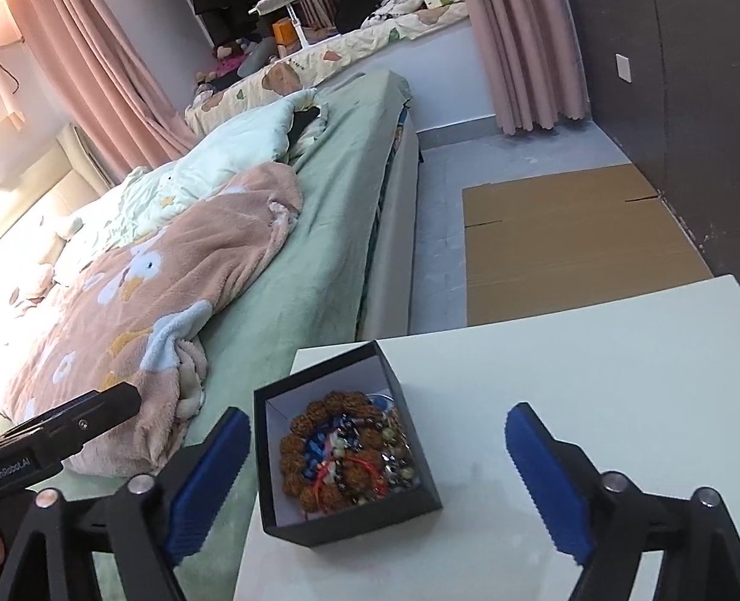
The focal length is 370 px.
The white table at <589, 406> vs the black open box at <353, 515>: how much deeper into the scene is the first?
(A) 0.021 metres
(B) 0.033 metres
(B)
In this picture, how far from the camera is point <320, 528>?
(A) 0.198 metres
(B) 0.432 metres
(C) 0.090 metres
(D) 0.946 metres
(A)
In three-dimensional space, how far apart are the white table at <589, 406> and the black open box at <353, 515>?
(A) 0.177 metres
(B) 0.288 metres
(A)
